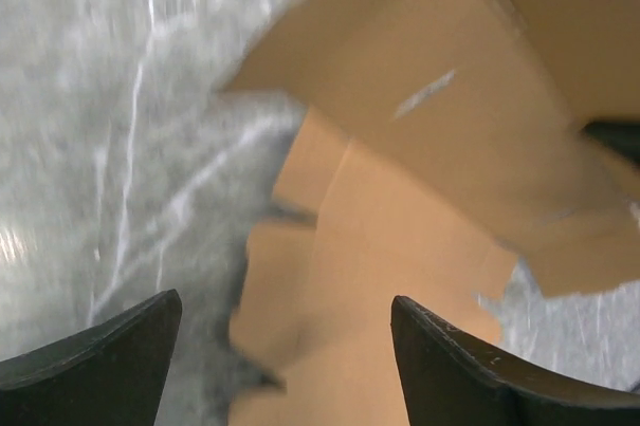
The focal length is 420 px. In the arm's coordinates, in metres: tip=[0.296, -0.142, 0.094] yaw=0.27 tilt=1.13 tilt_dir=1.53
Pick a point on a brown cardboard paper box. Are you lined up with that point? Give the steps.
Brown cardboard paper box: pixel (441, 164)
Going straight down, the gripper lands at: (203, 306)
Gap right in the picture ≈ 0.109 m
Gap up in the picture ≈ 0.081 m
Picture right, in the arm's axes = (cos(yaw), sin(yaw)) = (cos(0.27), sin(0.27)) = (0.964, 0.267)
Picture up, in the arm's axes = (-sin(yaw), cos(yaw)) = (-0.267, 0.964)
Move = gap right · picture right + gap up · picture up = 0.109 · (0.964, 0.267) + 0.081 · (-0.267, 0.964) = (0.083, 0.107) m
Goal = tip + move = (0.296, -0.142) + (0.083, 0.107) = (0.379, -0.035) m
Length of the move = √(0.083² + 0.107²) = 0.135 m
Lined up (within 0.02 m)? 0.135 ≥ 0.02, so no
